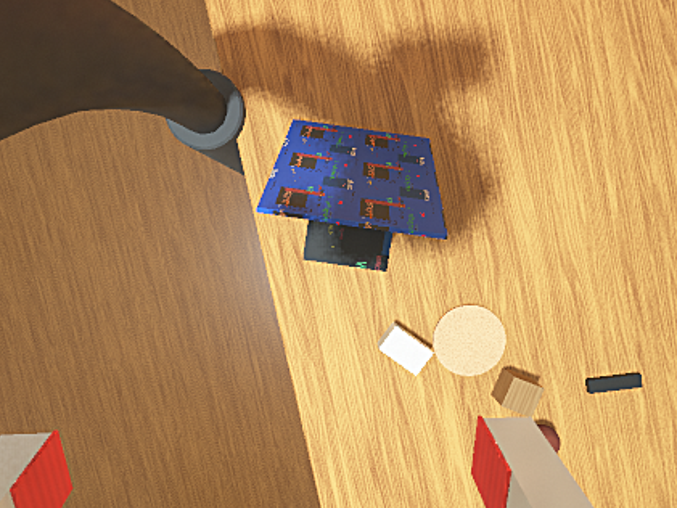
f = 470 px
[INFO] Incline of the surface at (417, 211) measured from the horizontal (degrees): 57
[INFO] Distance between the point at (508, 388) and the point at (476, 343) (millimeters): 60
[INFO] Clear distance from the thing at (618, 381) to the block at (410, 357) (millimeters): 190
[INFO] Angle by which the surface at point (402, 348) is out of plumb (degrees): 90
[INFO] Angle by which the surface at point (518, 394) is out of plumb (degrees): 89
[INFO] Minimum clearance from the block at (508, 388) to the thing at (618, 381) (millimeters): 63
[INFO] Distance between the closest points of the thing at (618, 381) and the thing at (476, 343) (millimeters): 104
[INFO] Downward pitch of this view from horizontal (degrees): 86
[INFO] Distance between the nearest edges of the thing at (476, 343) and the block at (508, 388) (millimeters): 10
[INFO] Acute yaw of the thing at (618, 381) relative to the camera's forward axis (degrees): 86
